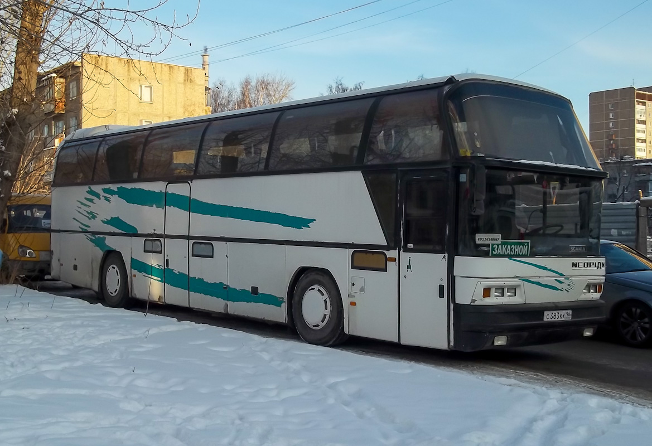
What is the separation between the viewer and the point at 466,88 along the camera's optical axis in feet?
28.7

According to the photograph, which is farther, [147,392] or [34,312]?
[34,312]

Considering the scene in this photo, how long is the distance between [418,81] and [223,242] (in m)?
4.59

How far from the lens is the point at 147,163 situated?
1400cm

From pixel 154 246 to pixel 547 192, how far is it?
772cm

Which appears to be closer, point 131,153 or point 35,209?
point 131,153

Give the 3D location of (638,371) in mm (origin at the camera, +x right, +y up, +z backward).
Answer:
(3847, -1827, -8883)

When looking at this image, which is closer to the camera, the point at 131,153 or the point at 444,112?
the point at 444,112

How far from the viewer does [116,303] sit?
1499 cm

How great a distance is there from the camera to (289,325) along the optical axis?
11.0m

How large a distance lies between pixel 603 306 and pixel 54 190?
1246 cm

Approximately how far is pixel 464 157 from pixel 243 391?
3.73 m

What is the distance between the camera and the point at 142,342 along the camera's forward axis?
29.3ft

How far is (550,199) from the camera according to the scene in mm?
9008

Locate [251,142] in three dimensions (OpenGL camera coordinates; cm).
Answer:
(-120, 129, -1159)

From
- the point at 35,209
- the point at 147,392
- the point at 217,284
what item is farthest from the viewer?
the point at 35,209

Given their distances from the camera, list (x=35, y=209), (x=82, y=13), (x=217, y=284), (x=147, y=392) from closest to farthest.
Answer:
(x=147, y=392) < (x=82, y=13) < (x=217, y=284) < (x=35, y=209)

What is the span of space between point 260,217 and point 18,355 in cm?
446

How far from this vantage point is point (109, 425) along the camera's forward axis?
5.43 m

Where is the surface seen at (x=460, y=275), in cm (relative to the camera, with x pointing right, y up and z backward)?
(156, -61, -839)

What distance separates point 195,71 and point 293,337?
51.5 metres

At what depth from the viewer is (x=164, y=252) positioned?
13.5 m

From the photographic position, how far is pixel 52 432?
16.8 feet
